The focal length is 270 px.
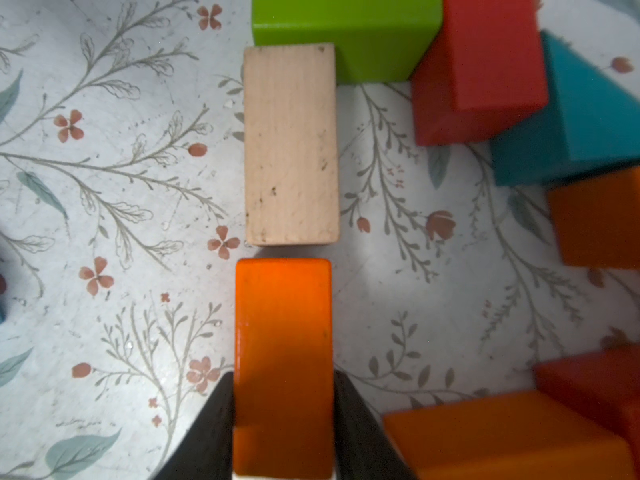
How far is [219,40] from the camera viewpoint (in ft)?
0.360

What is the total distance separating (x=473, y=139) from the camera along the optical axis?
0.114 meters

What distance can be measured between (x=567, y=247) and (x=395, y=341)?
7.3 centimetres

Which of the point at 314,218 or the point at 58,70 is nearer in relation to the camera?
the point at 314,218

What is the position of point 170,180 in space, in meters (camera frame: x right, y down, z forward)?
(-0.062, -0.023, 0.105)

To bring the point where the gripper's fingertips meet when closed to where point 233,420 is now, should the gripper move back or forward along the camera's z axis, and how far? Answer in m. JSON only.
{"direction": "back", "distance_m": 0.017}

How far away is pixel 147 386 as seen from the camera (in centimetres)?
10.0

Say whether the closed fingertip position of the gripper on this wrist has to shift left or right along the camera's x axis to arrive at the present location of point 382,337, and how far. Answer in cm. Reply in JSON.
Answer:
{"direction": "right", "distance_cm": 3.5}

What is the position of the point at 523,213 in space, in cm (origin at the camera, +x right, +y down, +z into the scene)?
(8.0, -1.0, 11.8)

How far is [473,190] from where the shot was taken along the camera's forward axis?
0.383 feet

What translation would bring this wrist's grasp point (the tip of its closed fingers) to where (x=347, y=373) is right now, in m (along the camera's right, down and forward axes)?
(0.021, -0.001, 0.012)

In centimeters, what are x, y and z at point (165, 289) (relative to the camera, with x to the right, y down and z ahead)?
(-6.3, 1.8, 10.2)

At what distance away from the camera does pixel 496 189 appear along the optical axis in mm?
118

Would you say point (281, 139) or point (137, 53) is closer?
point (281, 139)

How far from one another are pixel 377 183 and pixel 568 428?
0.300 feet

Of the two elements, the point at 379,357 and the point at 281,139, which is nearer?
the point at 281,139

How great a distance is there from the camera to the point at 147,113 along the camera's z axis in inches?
4.14

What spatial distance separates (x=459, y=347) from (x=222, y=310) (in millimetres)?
93

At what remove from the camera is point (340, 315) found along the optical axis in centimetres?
10.9

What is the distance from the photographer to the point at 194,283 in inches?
4.08

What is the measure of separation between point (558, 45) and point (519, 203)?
50mm

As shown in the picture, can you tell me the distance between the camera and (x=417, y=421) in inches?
4.00

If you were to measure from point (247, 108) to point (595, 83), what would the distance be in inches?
4.23

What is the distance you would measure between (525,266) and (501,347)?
31 mm

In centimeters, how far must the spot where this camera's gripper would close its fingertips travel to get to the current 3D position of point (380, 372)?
3.7
